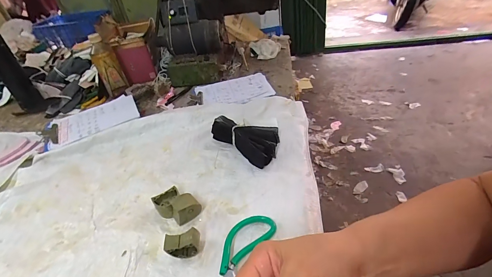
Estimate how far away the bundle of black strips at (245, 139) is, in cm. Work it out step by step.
Endpoints: (211, 129), (278, 143)
Actual size ≈ 14.2 cm
Size in pixels = √((278 − 211)² + (143 − 129)²) = 68 px
Focal length ≈ 270 px
Distance = focal length × actual size ÷ size in pixels = 270 × 14.2 ÷ 68 = 56.4 cm
